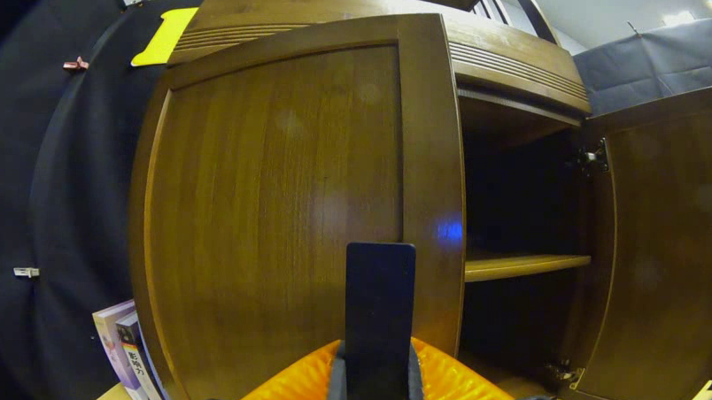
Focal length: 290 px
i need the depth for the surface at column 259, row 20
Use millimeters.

246 mm.

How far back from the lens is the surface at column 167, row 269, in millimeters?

192 mm.

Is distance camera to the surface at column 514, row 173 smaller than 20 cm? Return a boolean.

False

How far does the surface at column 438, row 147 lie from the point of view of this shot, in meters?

0.146 m.

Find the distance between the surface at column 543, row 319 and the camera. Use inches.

14.3 in.

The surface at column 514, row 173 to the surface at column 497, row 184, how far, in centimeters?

6.4 cm.

